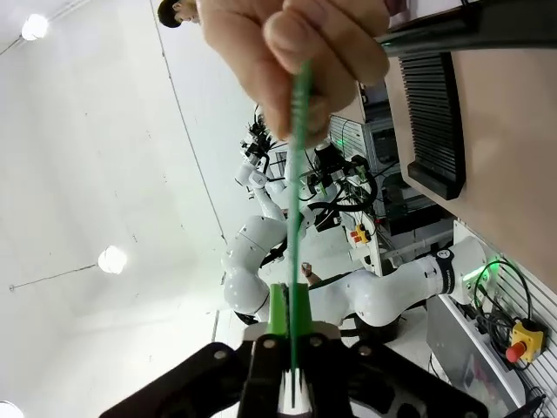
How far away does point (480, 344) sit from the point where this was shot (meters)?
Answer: around 0.74 m
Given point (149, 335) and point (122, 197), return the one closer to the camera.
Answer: point (149, 335)
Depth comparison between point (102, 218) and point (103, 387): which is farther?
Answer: point (102, 218)
